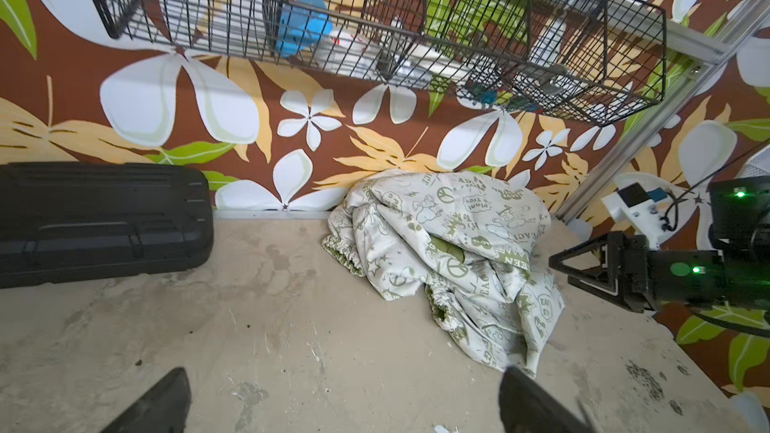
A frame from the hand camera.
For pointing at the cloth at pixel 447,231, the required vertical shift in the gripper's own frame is down.
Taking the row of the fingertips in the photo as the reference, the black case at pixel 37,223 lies above it.
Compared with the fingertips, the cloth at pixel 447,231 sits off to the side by 0.15 metres right.
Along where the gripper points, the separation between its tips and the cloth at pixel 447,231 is 0.34 metres.
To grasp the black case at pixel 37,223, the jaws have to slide left.
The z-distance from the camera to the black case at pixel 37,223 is 0.33 metres.
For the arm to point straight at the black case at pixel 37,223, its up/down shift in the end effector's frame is 0.07 metres down.
